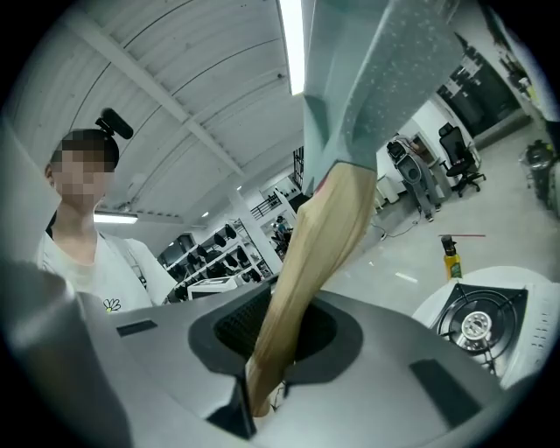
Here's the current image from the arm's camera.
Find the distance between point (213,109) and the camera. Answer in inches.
around 47.4 inches
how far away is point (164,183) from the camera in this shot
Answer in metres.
around 1.706 metres
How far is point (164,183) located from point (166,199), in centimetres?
around 44.0 centimetres
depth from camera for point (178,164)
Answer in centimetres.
around 159.9 centimetres
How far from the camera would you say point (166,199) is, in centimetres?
around 201.0 centimetres
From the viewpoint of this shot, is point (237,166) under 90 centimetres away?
no
